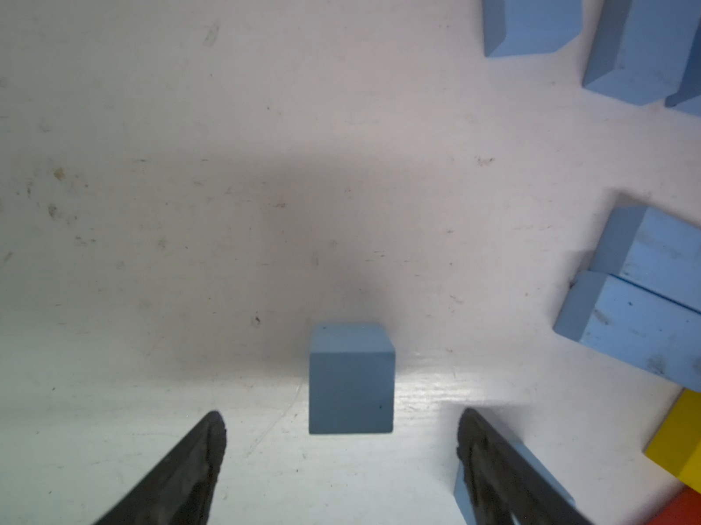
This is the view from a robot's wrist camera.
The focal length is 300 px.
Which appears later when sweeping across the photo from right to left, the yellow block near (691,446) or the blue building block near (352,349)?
the blue building block

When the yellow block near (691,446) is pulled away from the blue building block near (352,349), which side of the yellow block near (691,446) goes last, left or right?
left

